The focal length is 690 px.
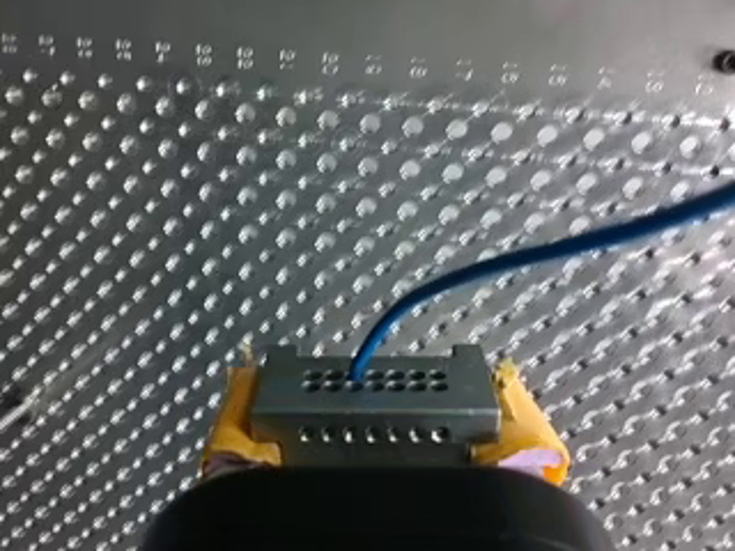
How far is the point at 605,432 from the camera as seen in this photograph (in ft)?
1.153

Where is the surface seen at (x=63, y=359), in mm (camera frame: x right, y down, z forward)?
(-174, 48, 395)

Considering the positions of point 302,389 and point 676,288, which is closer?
point 302,389

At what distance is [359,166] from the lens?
32.8 cm

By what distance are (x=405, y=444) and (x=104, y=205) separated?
0.952ft

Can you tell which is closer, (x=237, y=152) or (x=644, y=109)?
(x=644, y=109)

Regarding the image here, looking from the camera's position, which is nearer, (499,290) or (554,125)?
(554,125)

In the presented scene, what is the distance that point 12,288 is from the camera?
38.5 cm

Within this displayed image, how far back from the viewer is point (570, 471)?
1.190ft

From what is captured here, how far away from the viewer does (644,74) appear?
0.295 meters

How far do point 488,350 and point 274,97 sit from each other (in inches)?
6.34

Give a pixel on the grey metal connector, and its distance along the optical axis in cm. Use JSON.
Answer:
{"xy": [377, 389], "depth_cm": 11.8}

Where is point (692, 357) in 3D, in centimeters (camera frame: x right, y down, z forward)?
(15.5, 3.9, 33.1)

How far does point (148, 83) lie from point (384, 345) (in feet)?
0.566

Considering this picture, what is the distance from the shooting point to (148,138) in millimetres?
343

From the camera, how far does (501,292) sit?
33.6cm

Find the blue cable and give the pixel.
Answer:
[607, 235]

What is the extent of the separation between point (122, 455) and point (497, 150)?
0.279 meters

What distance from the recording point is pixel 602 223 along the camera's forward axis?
1.042 feet
